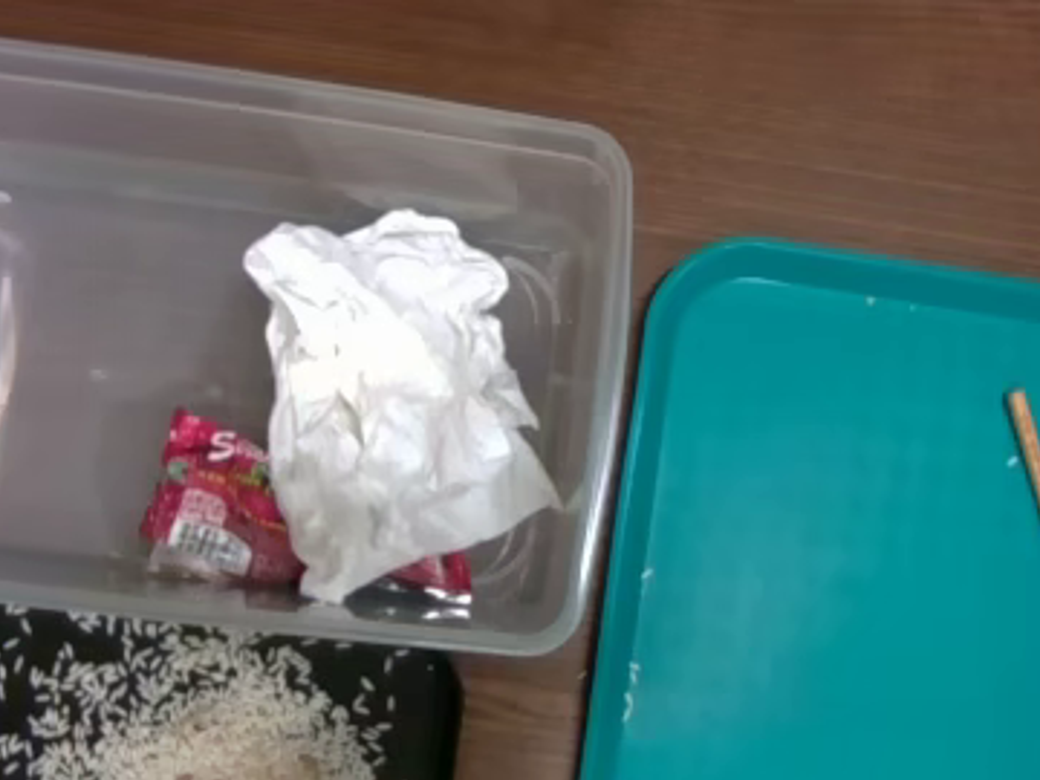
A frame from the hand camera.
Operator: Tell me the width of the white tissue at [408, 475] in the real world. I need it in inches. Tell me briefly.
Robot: In reality, the white tissue at [408, 475] is 3.9 in wide.
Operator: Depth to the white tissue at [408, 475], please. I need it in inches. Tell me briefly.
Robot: Looking through the camera, the white tissue at [408, 475] is about 14.8 in away.
